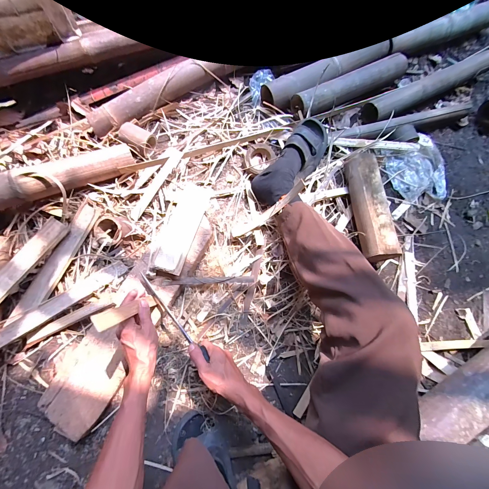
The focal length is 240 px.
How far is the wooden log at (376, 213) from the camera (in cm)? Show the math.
Edge pixels: (355, 154), (385, 260)
True size ≈ 28.7 cm
Size in pixels = √((385 - 355)² + (260 - 154)²) = 110 px
Depth = focal length × true size / size in pixels = 240 × 28.7 / 110 = 62.6 cm
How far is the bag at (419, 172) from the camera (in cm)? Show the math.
Edge pixels: (419, 133), (418, 197)
True size ≈ 19.0 cm
Size in pixels = √((419 - 418)² + (197 - 133)²) = 64 px
Depth = focal length × true size / size in pixels = 240 × 19.0 / 64 = 71.2 cm
